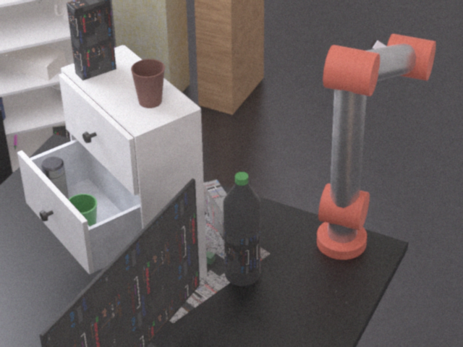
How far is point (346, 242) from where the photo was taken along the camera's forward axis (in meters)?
2.640

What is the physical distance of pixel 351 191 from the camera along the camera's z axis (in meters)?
2.530

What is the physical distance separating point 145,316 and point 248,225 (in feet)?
1.154

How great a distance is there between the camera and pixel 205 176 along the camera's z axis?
14.390 ft

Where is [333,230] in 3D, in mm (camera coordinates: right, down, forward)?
(253, 142, 2626)

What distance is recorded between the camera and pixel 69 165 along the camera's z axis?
2569mm

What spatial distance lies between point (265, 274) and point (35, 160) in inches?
24.66

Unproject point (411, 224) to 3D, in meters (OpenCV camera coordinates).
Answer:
(0.709, 0.200, 4.139)

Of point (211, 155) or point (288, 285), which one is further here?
point (211, 155)

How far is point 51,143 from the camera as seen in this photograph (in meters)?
3.034

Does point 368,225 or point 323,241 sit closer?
point 323,241

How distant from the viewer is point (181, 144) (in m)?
2.313

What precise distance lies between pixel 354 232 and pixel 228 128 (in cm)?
206.7

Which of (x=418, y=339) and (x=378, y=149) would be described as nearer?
(x=418, y=339)

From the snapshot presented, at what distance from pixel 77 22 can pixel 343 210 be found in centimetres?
78.7

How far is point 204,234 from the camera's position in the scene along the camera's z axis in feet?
8.275

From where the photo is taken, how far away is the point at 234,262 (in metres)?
2.531
